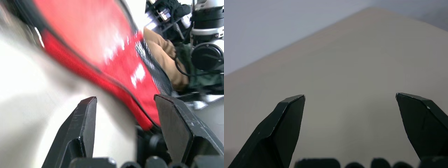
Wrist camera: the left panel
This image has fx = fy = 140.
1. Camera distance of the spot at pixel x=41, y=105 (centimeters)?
Roughly 11 cm from the viewpoint.
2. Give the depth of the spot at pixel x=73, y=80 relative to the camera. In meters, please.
Maybe 0.13 m.
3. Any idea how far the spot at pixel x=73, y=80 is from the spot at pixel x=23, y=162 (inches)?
Close to 3 in.
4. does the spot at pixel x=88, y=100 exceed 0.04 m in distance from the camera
Yes
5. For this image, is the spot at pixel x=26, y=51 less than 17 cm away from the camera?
Yes
